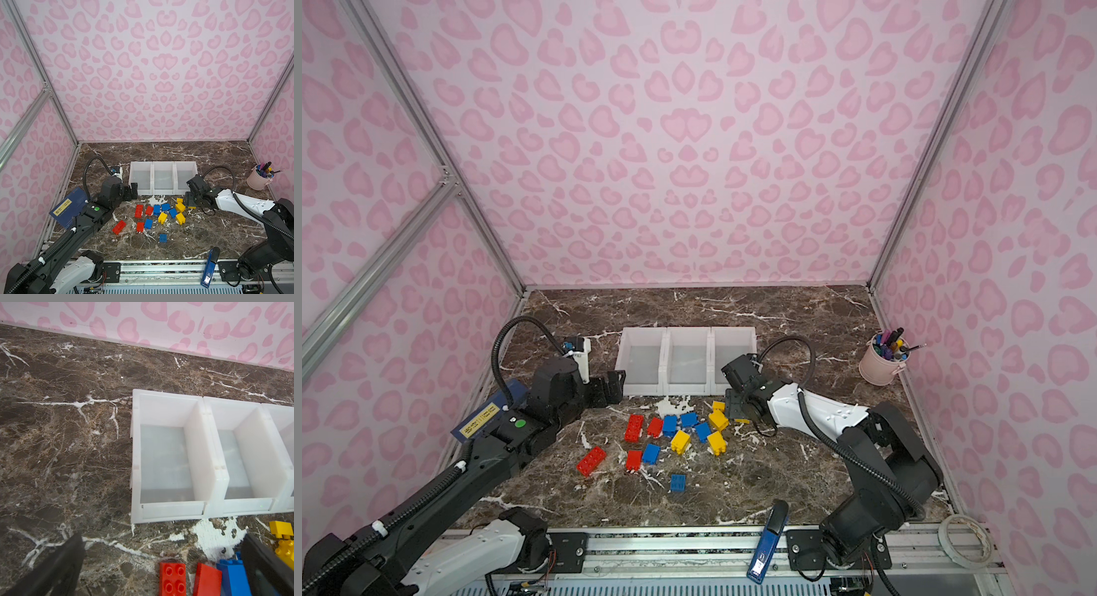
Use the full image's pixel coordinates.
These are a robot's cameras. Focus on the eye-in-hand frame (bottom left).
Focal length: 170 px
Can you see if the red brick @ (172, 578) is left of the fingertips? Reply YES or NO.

NO

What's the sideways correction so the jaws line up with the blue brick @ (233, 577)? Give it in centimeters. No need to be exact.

Right by 10 centimeters

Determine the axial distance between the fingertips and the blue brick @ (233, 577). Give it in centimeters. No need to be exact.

Approximately 6 centimeters

